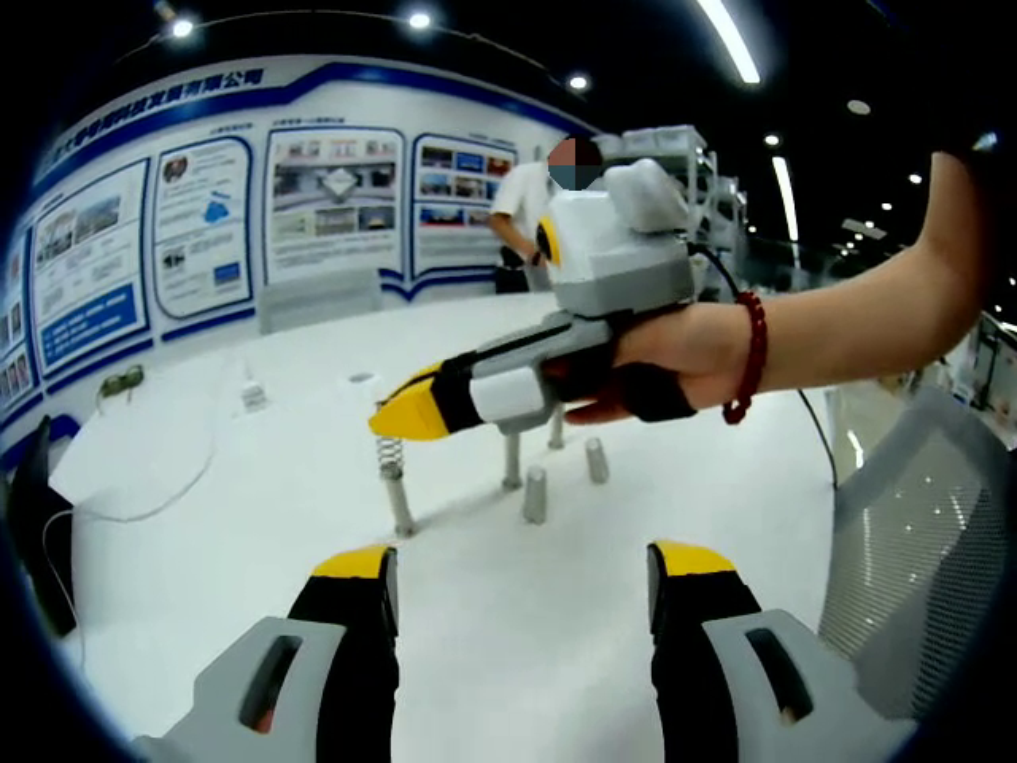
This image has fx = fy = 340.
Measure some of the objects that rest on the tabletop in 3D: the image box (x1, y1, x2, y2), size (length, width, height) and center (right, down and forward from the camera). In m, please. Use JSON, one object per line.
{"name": "metal cylinder", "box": [381, 463, 416, 537], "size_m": [0.015, 0.006, 0.057], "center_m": [-0.072, 0.081, 0.202]}

